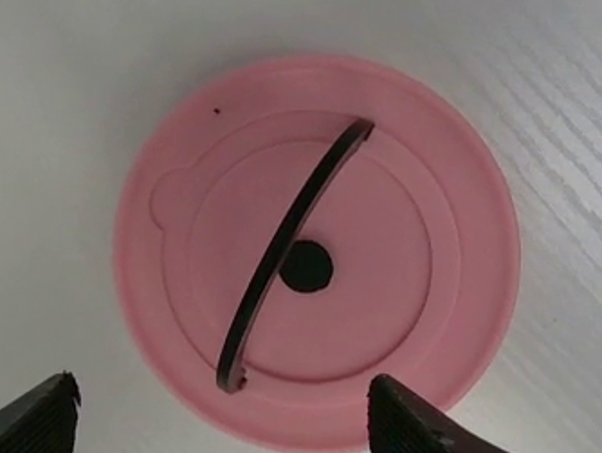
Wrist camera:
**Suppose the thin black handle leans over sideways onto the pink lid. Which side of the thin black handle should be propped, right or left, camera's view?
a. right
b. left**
a.

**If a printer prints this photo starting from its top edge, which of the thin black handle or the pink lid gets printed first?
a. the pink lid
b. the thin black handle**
a.

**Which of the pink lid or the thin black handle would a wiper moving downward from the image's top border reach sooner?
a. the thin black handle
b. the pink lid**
b.

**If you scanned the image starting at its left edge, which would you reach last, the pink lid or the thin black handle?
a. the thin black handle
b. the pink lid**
b.

